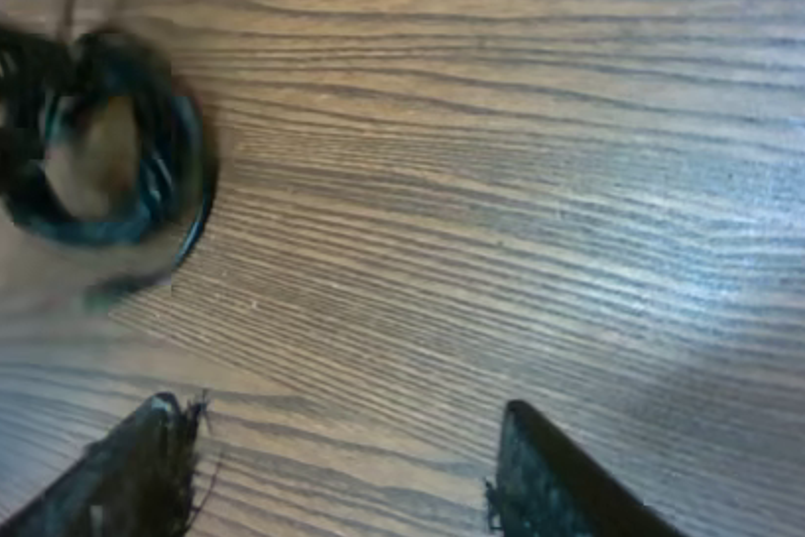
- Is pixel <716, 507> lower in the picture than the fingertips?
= yes
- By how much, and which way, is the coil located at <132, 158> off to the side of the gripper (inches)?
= left by 4
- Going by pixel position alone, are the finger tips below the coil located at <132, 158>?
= yes
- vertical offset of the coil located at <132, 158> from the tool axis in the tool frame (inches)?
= down by 2
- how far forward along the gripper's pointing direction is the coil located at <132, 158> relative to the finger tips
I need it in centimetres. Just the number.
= 23
